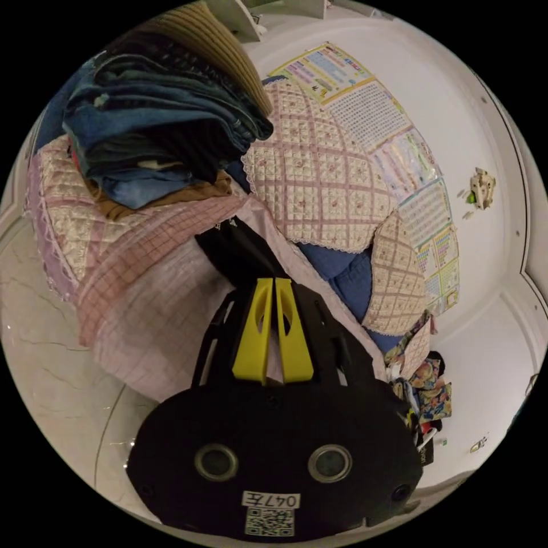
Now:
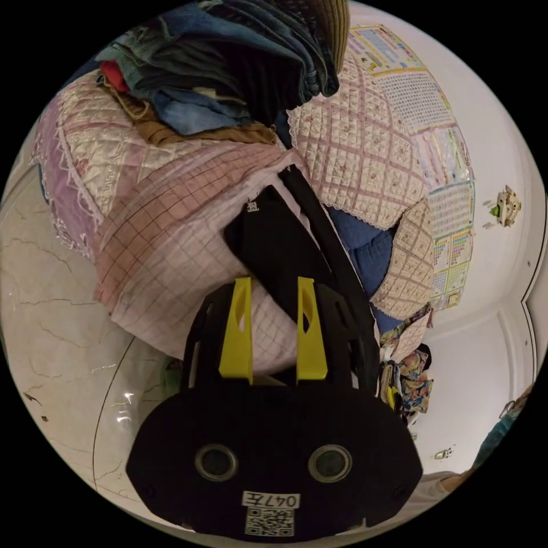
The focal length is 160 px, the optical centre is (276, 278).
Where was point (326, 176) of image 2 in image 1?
[288, 214]
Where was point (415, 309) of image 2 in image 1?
[413, 320]
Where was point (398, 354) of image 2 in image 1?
[407, 369]
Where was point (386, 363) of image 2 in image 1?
[395, 381]
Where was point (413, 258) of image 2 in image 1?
[396, 272]
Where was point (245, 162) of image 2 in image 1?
[193, 222]
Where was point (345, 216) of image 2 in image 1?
[314, 249]
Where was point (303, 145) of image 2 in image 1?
[262, 189]
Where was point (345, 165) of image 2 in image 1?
[304, 200]
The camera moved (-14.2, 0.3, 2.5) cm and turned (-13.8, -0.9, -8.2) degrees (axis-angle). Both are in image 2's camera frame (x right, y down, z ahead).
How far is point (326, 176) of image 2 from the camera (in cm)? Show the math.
In image 1: (288, 214)
Lens distortion: too large to triangulate
Estimated depth ≈ 83.5 cm
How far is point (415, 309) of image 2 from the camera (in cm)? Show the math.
In image 1: (413, 320)
Lens distortion: too large to triangulate
Estimated depth ≈ 168.7 cm
